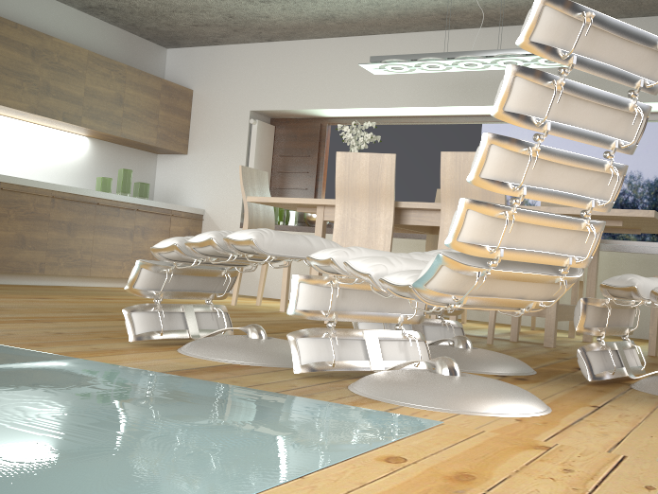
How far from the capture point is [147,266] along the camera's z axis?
9.44 feet

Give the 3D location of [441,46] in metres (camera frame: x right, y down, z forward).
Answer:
(0.96, -1.72, 7.27)

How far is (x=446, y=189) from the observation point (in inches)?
183

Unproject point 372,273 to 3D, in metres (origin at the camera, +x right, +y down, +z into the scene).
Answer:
(0.11, 0.07, 2.22)

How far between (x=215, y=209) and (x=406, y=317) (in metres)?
5.69

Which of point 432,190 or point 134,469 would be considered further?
point 432,190

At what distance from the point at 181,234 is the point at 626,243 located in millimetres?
3945

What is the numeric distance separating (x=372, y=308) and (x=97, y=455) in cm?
142

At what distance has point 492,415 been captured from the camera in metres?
2.08

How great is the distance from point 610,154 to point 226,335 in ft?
4.71

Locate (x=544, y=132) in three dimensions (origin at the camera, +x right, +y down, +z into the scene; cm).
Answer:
(50, -27, 199)

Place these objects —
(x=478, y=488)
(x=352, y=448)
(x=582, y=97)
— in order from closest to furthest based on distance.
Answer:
(x=478, y=488)
(x=352, y=448)
(x=582, y=97)

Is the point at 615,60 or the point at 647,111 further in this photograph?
the point at 647,111

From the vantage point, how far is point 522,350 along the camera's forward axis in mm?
4253

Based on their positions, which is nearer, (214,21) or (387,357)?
(387,357)

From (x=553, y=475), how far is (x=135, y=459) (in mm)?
722

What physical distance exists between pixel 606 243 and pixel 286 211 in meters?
2.88

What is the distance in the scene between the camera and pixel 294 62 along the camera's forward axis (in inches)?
311

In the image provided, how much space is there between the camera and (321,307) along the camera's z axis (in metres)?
2.51

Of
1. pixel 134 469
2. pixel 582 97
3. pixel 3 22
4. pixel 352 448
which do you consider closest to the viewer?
pixel 134 469

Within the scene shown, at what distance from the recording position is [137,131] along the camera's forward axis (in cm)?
767

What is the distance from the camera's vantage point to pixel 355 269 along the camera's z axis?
2260 millimetres

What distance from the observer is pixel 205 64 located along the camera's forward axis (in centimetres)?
836
